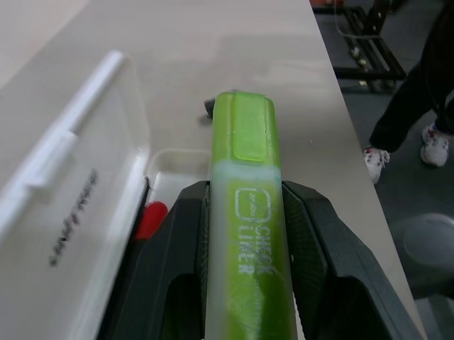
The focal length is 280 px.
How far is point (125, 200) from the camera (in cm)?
19.5
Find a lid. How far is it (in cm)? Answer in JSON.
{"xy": [245, 130], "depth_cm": 10.3}
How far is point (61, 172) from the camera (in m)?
0.117
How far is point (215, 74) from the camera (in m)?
0.329
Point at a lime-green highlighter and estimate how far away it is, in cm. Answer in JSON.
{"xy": [250, 299], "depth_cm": 7.1}
